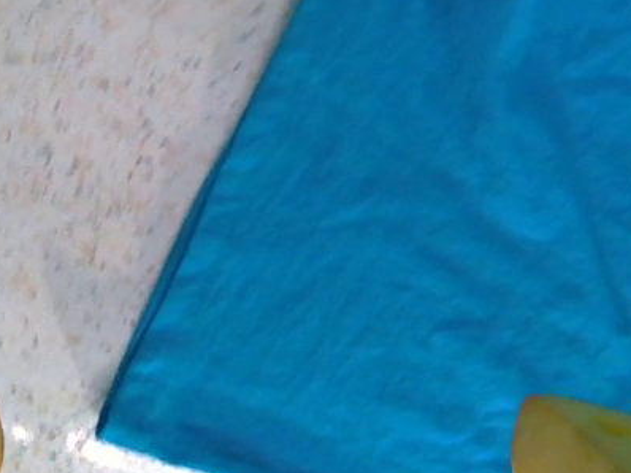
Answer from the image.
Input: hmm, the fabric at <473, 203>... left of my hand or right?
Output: right
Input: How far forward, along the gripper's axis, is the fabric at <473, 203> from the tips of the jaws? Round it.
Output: 16 centimeters
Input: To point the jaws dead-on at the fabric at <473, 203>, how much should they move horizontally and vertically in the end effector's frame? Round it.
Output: right 9 centimeters; down 4 centimeters
